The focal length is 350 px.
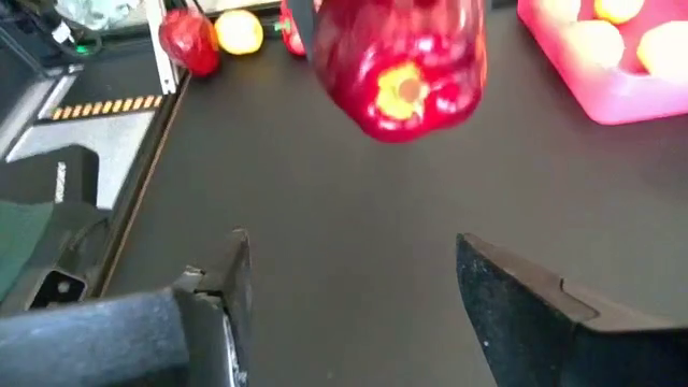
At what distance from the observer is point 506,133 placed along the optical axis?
37.5 cm

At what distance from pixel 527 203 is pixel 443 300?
124 millimetres

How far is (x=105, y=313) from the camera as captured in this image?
0.134ft

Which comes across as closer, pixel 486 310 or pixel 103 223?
pixel 486 310

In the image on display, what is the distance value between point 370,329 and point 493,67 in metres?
0.35

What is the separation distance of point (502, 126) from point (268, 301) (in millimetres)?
302

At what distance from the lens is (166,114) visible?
0.48 meters

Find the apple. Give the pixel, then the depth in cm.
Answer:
(403, 66), 10.5 cm

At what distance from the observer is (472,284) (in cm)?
9.2

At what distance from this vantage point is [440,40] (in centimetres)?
10.2

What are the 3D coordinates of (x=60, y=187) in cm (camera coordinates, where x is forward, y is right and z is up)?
(43.2, -35.4, 0.8)

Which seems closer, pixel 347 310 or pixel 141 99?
pixel 347 310

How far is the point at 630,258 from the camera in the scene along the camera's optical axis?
0.925ft

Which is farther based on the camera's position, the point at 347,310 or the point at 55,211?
the point at 55,211

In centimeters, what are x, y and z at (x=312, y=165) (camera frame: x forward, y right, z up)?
(39.2, -3.7, 3.2)

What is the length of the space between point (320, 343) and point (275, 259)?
8.9 cm

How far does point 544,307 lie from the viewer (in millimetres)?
64

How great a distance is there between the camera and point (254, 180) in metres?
0.39
